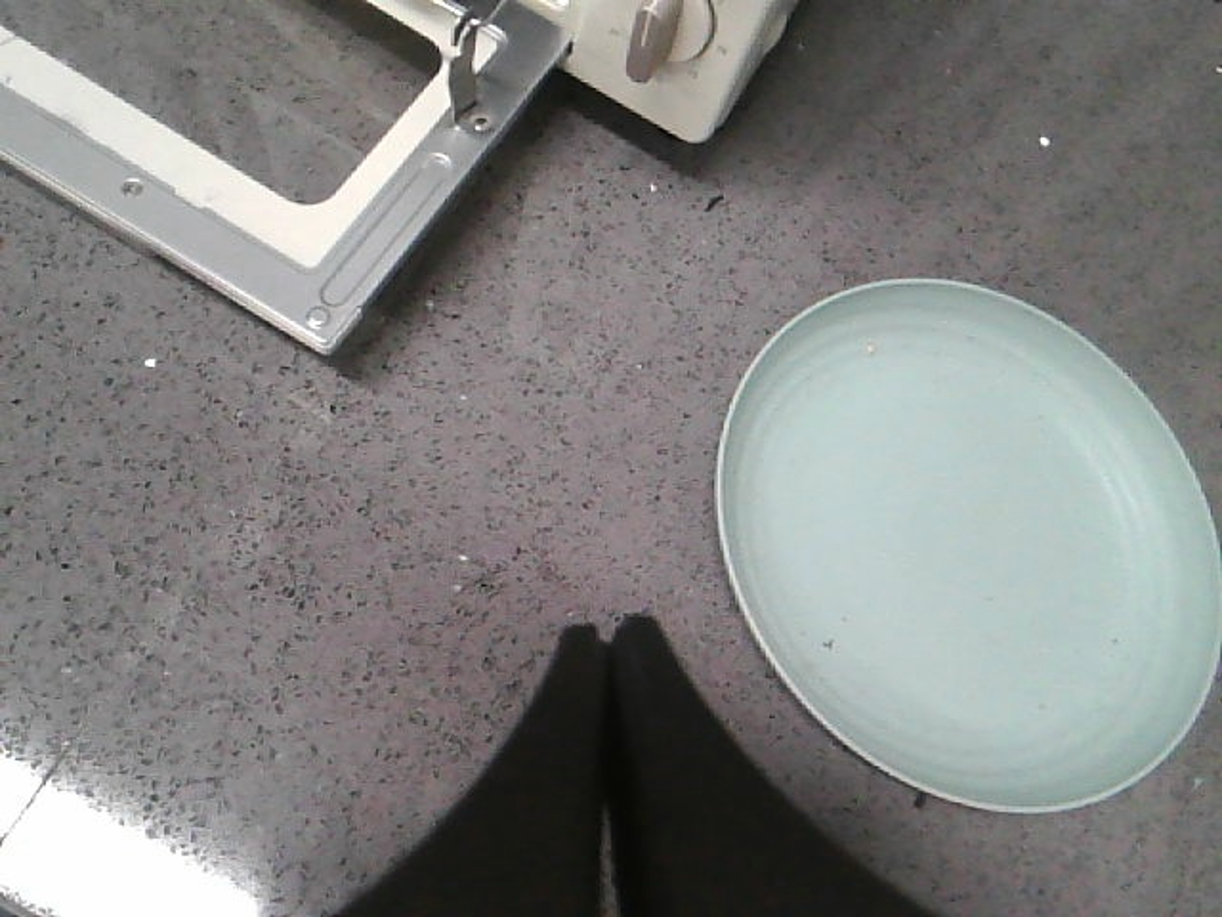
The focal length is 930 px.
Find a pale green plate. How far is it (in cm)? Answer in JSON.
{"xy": [969, 543], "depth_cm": 36.7}
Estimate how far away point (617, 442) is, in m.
0.35
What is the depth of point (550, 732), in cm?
8.7
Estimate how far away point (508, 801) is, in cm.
7.6
